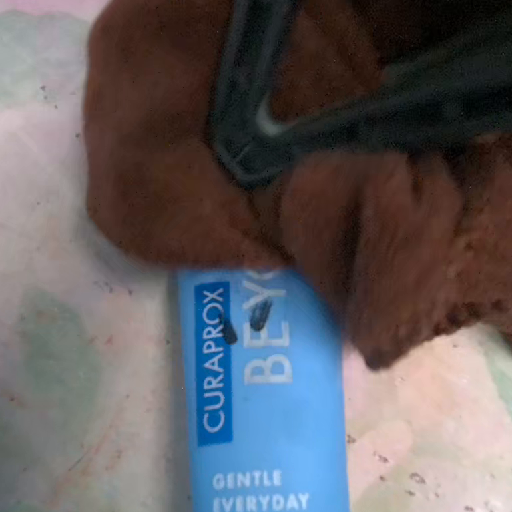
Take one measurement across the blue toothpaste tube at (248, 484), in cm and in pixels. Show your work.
Real span ≈ 2.9 cm
Endpoints: (191, 488), (347, 478)
Span in pixels = √((347 - 191)² + (488 - 478)²) = 156 px
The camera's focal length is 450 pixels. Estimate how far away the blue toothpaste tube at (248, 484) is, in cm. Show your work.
Distance = focal length · real span / span in pixels = 450 · 2.9 / 156 = 8.4 cm
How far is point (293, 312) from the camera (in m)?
0.084
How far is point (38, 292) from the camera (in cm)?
11.1
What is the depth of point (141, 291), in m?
0.111
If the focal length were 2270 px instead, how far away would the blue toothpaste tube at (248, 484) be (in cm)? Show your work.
Distance = focal length · real span / span in pixels = 2270 · 2.9 / 156 = 42.2 cm
